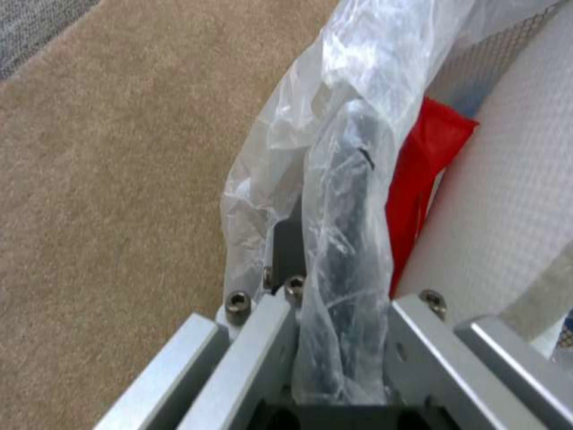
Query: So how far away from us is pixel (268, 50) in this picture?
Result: 50.3 cm.
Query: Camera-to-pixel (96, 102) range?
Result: 36.1 cm.
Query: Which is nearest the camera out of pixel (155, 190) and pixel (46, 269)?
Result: Pixel (46, 269).
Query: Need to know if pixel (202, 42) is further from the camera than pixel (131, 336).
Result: Yes.
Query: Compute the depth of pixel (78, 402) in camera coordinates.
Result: 26.1 cm.
